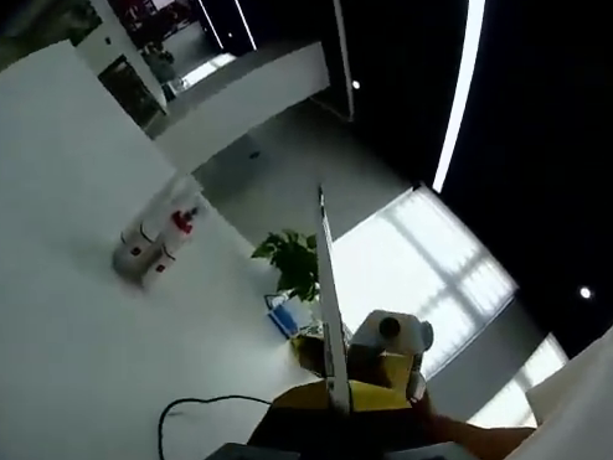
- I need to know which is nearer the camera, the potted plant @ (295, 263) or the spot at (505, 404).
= potted plant @ (295, 263)
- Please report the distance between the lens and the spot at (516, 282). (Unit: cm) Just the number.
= 225
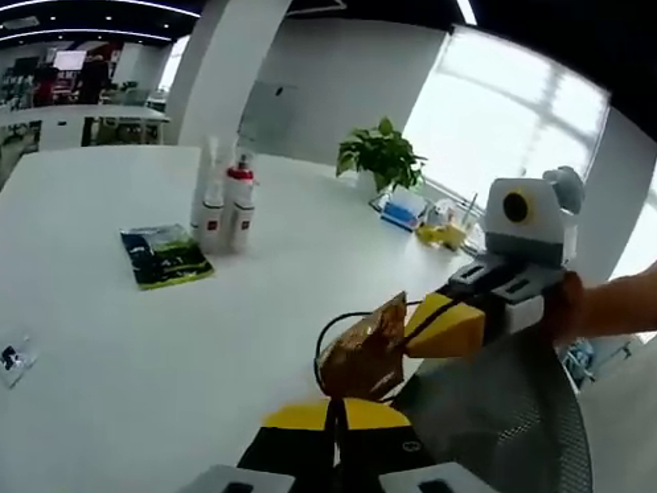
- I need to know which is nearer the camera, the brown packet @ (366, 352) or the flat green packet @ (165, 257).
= brown packet
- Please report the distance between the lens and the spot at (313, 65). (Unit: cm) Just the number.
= 279
